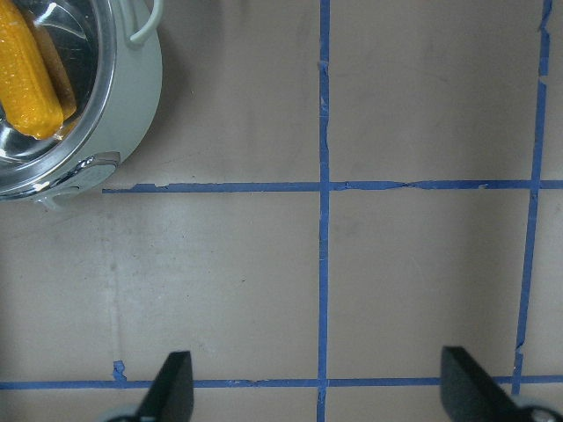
- From the camera, how far is the surface at (28, 302)?
- 474 mm
- distance from camera to the surface at (487, 300)?
- 477 mm
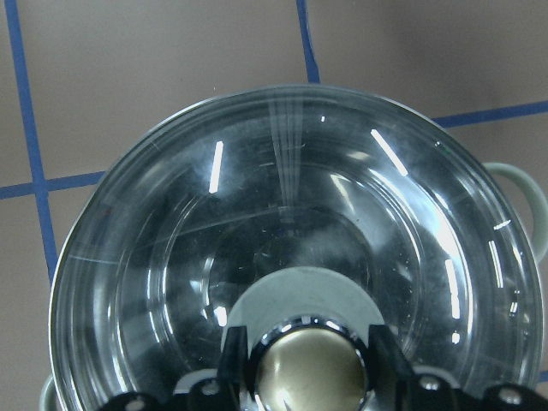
- From the camera, how far is the surface at (292, 389)?
- 145 mm
- distance from camera to the surface at (120, 65)?
- 339 mm
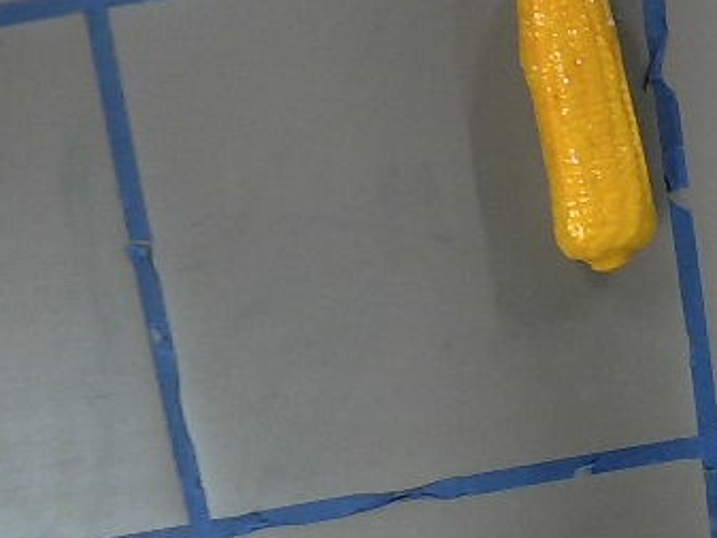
- From the camera, how far is the surface at (73, 286)?
- 448 mm
- distance from camera to the surface at (249, 330)?
- 445 mm
